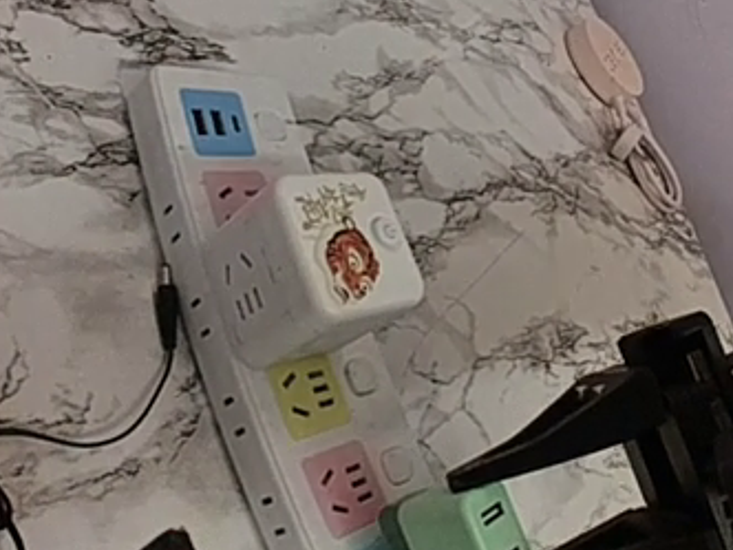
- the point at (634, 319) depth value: 23 in
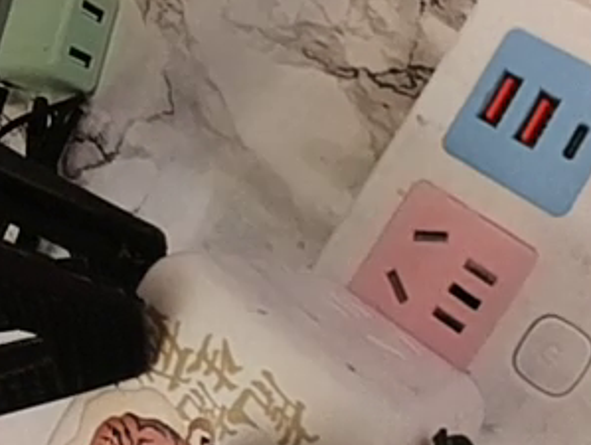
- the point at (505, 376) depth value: 6 in
